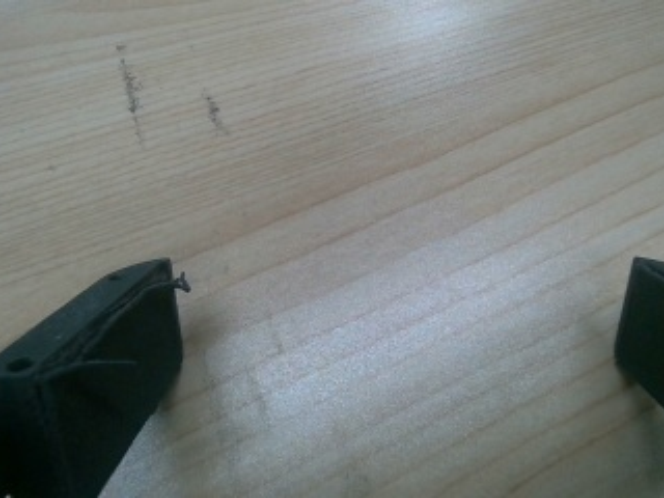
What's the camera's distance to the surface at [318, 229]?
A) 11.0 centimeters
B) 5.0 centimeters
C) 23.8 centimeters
A
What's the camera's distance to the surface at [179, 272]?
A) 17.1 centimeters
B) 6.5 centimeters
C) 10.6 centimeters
C
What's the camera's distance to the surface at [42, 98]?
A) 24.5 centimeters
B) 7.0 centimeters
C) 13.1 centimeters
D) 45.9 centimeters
C
